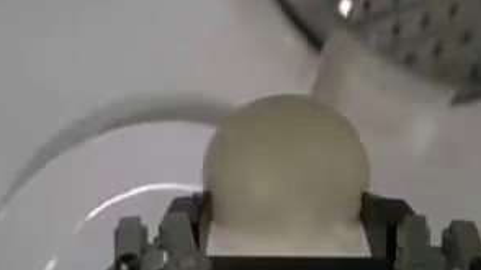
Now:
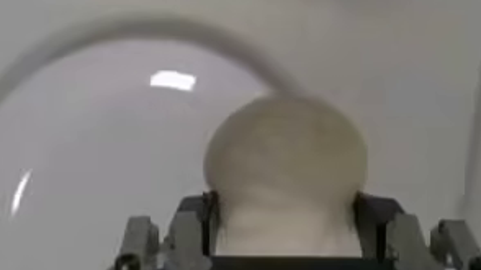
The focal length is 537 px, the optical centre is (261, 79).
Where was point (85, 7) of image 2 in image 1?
[175, 81]
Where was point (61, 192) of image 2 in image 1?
[95, 247]
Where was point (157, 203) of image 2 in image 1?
out of view
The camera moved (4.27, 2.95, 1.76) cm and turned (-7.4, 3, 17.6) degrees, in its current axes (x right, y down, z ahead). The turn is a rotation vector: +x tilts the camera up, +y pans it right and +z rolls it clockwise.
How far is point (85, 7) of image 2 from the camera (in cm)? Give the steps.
Same point in image 1: (175, 81)
Lens distortion: small
With the camera's turn undone = (175, 81) rotated by (7.4, -3, -17.6) degrees = (140, 43)
Disparity in x = 140 - 85 = 55 px
Pixels from centre = 140 - 261 = -121 px
Depth = (focal length * move right - pixels from centre * move ahead) / disparity = (537 * 4.27 - (-121) * 1.76) / 55 = (2292.99 - (-212.96)) / 55 = 2505.95 / 55 = 45.6 cm
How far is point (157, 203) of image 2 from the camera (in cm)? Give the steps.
Same point in image 1: out of view, so can't triangulate
Estimated depth ~ 45.9 cm
